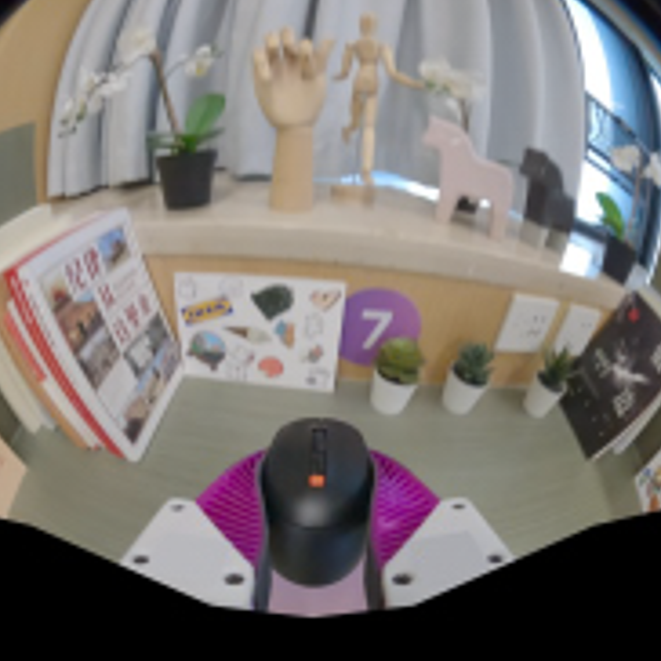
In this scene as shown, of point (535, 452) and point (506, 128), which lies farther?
point (506, 128)

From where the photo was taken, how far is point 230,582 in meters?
0.06

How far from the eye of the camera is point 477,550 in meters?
0.07

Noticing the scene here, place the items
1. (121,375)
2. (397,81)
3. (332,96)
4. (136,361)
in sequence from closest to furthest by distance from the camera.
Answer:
1. (121,375)
2. (136,361)
3. (397,81)
4. (332,96)

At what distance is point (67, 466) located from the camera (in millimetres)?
254

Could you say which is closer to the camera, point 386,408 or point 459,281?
point 459,281

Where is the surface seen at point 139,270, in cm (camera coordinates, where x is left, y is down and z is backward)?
(23.2, -7.4, -33.4)

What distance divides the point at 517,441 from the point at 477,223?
339 millimetres

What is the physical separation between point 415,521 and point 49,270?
311 mm

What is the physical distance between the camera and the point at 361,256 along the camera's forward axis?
34.8 cm

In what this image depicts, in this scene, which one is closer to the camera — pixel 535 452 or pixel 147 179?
pixel 535 452

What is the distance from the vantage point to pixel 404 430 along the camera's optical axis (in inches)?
15.14

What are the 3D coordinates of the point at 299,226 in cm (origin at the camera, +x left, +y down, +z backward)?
(3.2, -11.2, -32.9)

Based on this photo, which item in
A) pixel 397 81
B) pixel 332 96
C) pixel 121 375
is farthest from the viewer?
pixel 332 96

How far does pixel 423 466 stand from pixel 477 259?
0.827 feet

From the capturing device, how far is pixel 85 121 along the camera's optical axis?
0.45 metres

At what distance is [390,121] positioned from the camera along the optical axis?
0.63 meters

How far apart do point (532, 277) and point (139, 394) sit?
0.51 m

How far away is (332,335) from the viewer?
0.40 m

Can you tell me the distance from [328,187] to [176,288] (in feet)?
1.13

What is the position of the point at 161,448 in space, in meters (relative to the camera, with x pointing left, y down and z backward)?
(0.196, 0.139, -0.316)

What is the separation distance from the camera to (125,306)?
30.4 cm

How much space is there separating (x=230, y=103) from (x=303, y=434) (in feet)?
2.16
